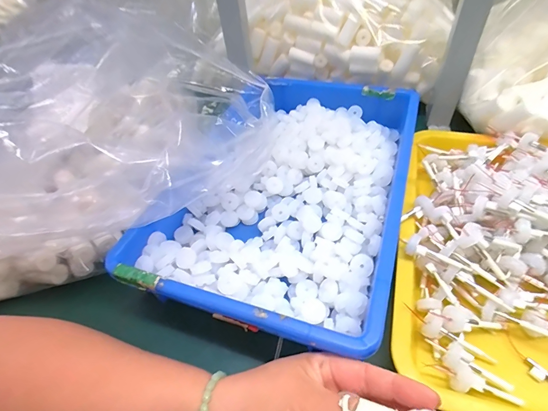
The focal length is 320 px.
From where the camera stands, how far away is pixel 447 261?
292mm

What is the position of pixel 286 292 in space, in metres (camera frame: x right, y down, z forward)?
(0.012, 0.083, 0.311)

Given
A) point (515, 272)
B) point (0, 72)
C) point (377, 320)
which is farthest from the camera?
point (0, 72)

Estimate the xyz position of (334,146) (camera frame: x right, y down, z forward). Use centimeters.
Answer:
(7.7, -7.5, 41.1)

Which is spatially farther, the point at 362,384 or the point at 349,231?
the point at 349,231

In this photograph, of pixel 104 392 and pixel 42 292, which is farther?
pixel 42 292

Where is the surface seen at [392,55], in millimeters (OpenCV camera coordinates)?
(168, -213, 459)

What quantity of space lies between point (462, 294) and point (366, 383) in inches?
5.57

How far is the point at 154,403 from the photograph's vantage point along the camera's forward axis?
0.699 feet

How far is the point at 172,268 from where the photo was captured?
1.015 ft

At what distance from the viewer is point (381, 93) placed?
452 millimetres

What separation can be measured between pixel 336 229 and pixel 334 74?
0.279m

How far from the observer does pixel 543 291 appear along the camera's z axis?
0.910 ft

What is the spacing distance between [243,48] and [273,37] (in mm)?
52

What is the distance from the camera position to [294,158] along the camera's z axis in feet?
1.342

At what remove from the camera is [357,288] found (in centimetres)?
28.8

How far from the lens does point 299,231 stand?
14.03 inches

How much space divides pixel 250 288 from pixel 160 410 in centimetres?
12.1

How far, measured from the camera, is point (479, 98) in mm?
412

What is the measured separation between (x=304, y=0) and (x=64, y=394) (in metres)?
0.530

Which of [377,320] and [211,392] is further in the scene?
[377,320]

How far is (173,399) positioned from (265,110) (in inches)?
10.99

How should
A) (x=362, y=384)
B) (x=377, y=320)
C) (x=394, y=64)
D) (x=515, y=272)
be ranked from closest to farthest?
(x=362, y=384) < (x=377, y=320) < (x=515, y=272) < (x=394, y=64)
